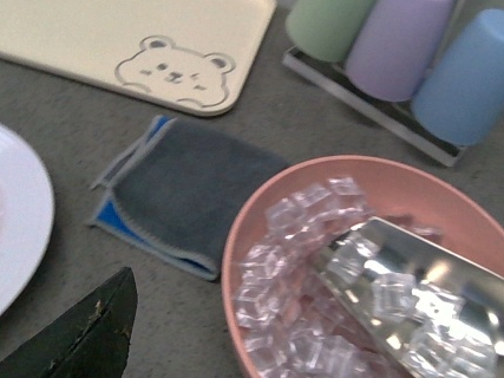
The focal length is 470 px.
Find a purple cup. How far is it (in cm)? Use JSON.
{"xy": [398, 39], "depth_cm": 42.0}
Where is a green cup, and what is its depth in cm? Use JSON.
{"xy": [335, 2], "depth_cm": 44.1}
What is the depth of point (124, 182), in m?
0.374
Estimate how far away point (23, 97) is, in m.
0.432
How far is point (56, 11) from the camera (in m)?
0.524
